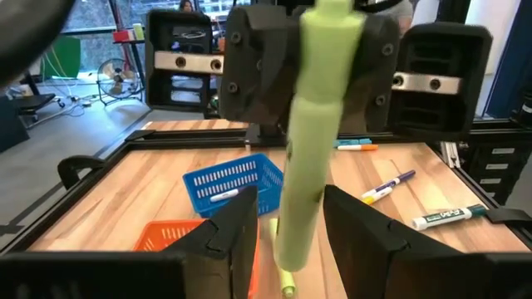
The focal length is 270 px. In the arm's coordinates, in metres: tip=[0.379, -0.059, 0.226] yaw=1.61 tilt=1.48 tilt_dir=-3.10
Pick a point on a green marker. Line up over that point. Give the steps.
Green marker: at (311, 140)
Where the gripper would land: (292, 199)
Error right in the image ≈ 0.008 m
Error up in the image ≈ -0.001 m
Image right, in the arm's axes = (cos(yaw), sin(yaw)) = (cos(1.61), sin(1.61)) = (-0.039, 0.999)
Image up, in the arm's axes = (-sin(yaw), cos(yaw)) = (-0.999, -0.039)
Move = error right · image right + error up · image up = 0.008 · (-0.039, 0.999) + (-0.001) · (-0.999, -0.039) = (0.001, 0.008) m
New position = tip + move = (0.379, -0.059) + (0.001, 0.008) = (0.380, -0.051) m
Length of the move = √(0.001² + 0.008²) = 0.008 m
Lined up to begin with (within 0.02 m)? 0.008 < 0.02, so yes
